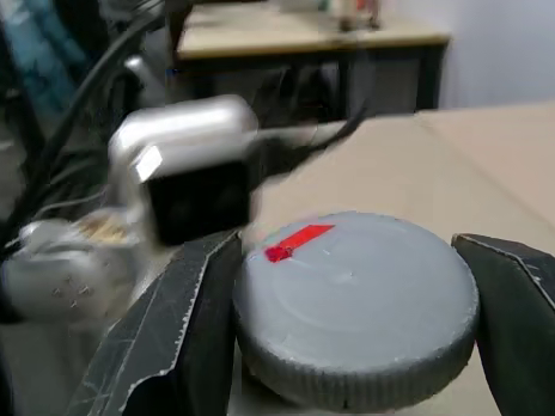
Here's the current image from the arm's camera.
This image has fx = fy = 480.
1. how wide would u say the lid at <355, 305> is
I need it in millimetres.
43 millimetres
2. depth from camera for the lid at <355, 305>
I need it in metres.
0.084 metres
